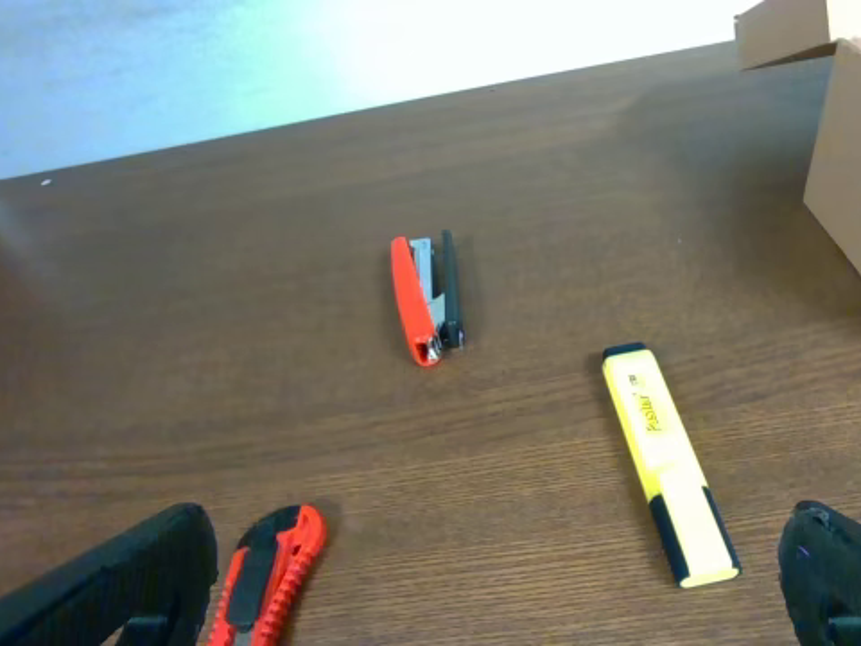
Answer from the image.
**With col = 1 - int(2 * x / width), which index would the yellow marker near (691, 528) get, column 1 or column 0?
a. column 0 b. column 1**
a

**If the yellow marker near (691, 528) slid a bit leftward in the camera's view, would the room between it and the gripper become smaller or larger?
a. larger b. smaller**
b

